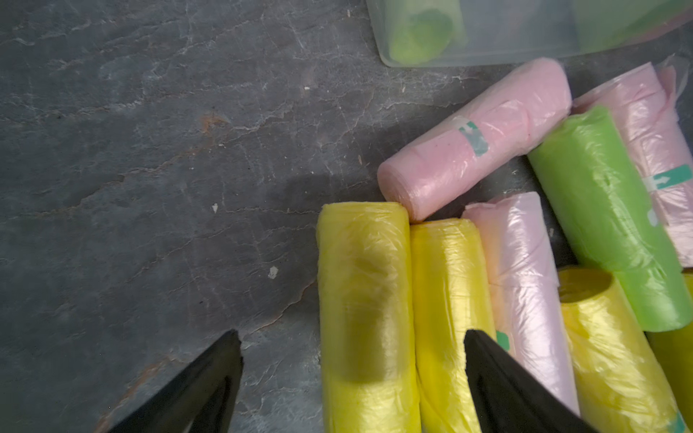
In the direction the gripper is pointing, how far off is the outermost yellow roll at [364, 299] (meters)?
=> 0.034
